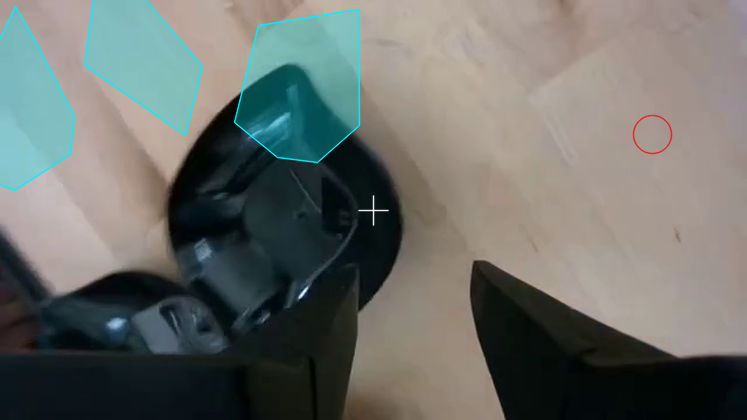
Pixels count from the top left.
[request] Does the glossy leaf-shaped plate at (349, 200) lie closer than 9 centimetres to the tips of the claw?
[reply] Yes
